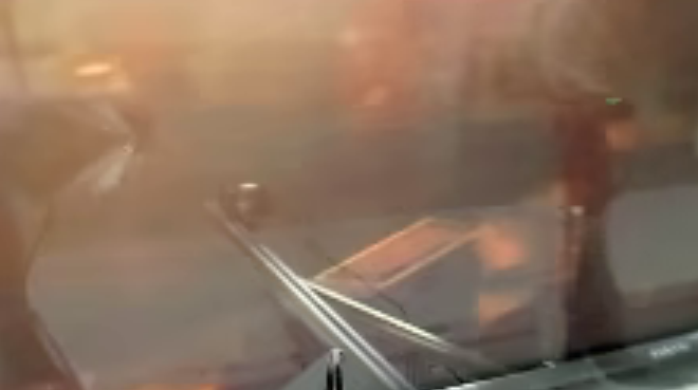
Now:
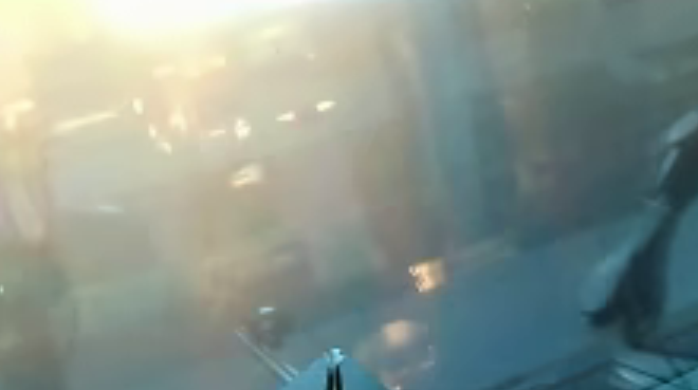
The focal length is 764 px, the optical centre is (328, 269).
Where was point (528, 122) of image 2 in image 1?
out of view
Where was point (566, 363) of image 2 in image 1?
[644, 277]
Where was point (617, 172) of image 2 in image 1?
out of view
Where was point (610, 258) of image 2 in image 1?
out of view
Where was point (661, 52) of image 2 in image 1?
out of view
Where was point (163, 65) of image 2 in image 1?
out of view
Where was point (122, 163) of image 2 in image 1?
out of view
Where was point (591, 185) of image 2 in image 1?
out of view
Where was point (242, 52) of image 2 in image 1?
out of view
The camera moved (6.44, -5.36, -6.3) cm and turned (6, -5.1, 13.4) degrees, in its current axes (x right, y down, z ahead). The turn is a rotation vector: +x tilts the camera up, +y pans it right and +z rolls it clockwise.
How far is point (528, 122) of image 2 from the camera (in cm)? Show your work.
In image 1: out of view, so can't triangulate
Depth ≈ 42.0 cm
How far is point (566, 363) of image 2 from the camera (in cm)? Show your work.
In image 1: (644, 277)
Lens distortion: small
Without the rotation = (644, 277) rotated by (-6, 5.1, -13.4) degrees = (729, 274)
Shift in x = 729 - 566 = 163 px
Pixels from centre = 729 - 328 = 401 px
Depth = (focal length · move right - pixels from centre · move ahead) / shift = (764 · 6.44 - 401 · (-6.3)) / 163 = (4920.16 - (-2526.3)) / 163 = 7446.46 / 163 = 45.7 cm
